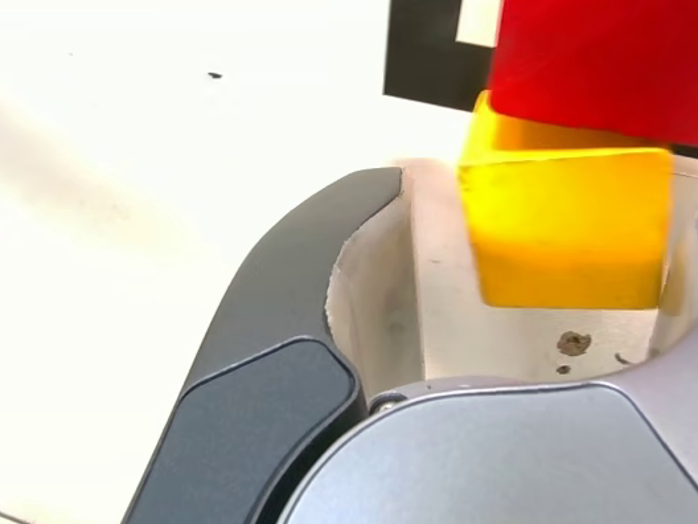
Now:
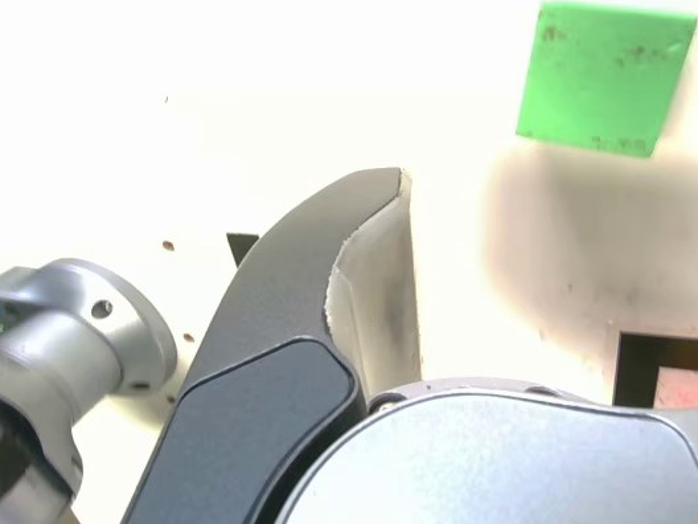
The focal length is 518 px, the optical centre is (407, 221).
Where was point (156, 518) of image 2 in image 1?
on the gripper
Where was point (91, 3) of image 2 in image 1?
out of view
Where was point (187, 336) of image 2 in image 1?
out of view
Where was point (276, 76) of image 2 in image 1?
out of view
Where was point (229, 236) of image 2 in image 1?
out of view
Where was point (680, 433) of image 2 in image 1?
on the gripper
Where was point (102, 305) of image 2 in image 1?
out of view
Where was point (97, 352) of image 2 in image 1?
out of view
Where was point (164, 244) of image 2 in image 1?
out of view
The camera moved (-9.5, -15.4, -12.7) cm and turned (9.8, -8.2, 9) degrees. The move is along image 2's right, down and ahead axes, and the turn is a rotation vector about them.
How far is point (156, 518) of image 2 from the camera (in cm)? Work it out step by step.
Match in image 1: it moves with the camera, so can't triangulate
Depth ≈ 5.6 cm
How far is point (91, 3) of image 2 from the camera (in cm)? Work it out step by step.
Match in image 1: out of view, so can't triangulate
Depth ≈ 22.4 cm
